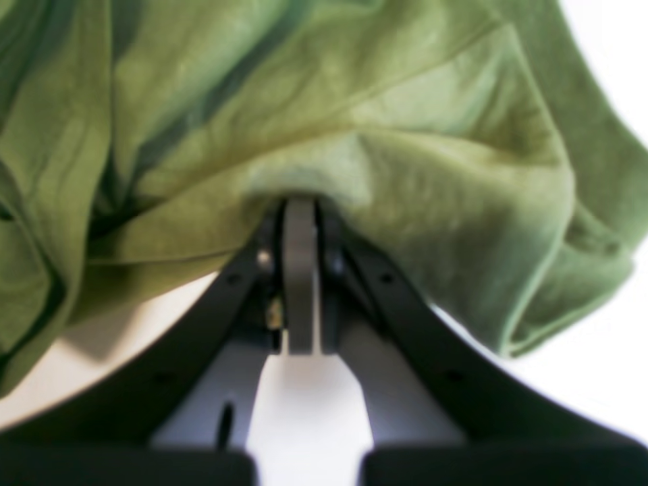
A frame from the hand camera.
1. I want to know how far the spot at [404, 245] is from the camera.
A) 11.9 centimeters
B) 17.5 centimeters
A) 11.9 centimeters
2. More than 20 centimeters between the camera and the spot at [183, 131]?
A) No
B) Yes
A) No
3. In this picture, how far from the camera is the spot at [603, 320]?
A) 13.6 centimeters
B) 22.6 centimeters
A) 13.6 centimeters
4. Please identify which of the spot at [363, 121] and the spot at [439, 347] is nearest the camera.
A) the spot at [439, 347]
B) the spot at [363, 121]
A) the spot at [439, 347]
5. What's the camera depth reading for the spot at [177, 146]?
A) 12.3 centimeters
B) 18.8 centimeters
A) 12.3 centimeters
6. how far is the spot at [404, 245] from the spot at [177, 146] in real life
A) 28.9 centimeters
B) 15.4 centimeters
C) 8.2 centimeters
C) 8.2 centimeters
